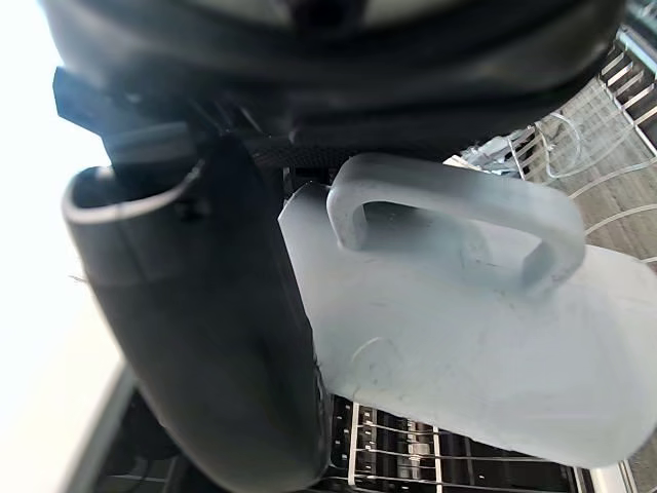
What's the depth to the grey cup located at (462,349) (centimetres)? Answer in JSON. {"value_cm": 8.3}
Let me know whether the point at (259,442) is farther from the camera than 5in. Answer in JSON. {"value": false}
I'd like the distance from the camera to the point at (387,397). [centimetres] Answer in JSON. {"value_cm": 8.2}
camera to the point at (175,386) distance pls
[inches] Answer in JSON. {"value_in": 2.4}
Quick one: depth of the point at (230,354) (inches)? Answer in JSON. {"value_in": 2.4}
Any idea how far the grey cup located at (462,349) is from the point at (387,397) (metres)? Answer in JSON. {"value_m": 0.024}
